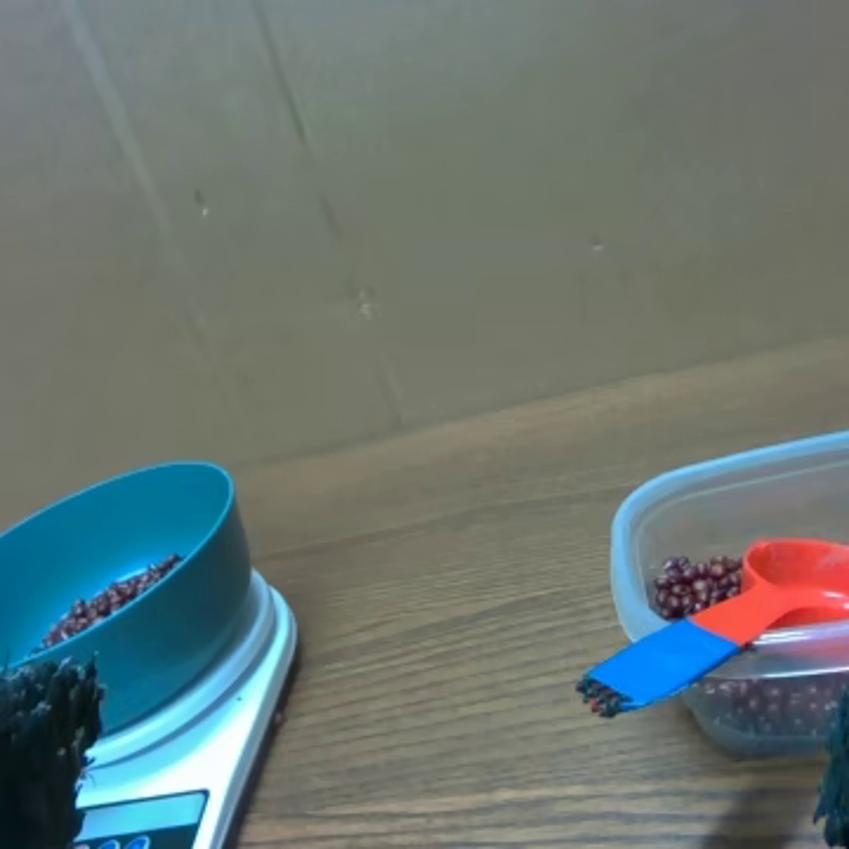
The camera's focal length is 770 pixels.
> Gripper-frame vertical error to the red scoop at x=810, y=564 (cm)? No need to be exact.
Down 11 centimeters.
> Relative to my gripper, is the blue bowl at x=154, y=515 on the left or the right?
Left.
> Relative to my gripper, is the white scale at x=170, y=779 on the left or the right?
Left.
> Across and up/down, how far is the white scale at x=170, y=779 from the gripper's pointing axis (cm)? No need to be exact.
Left 13 centimeters / down 21 centimeters.
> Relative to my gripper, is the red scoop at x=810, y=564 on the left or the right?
Right.
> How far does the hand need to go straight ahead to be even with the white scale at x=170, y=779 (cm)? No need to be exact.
17 centimeters.
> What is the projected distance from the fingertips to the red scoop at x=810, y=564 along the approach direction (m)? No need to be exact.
0.18 meters.
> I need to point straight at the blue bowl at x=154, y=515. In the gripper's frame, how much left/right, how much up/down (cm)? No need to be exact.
Left 19 centimeters / down 17 centimeters.
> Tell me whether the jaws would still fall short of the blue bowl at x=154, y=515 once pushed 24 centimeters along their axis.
Yep.
